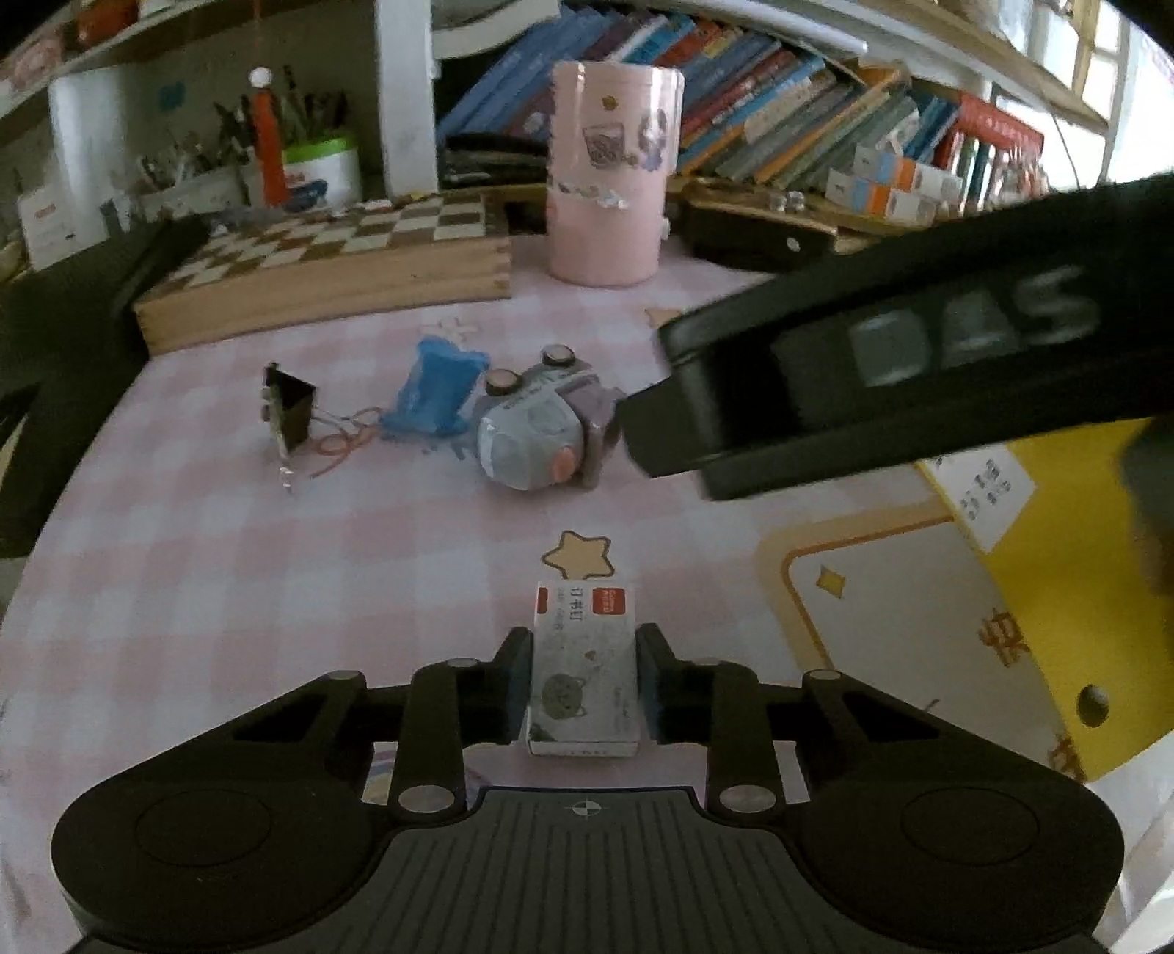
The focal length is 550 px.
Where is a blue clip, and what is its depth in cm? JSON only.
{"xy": [437, 393], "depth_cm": 22.9}
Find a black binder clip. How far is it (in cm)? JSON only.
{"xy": [290, 408], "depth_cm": 21.5}
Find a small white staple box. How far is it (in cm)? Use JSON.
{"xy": [584, 661], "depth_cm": 14.2}
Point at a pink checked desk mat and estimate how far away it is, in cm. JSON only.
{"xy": [220, 573], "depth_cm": 18.4}
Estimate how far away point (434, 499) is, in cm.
21.8
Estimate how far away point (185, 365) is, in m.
0.292
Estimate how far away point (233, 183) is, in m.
0.462
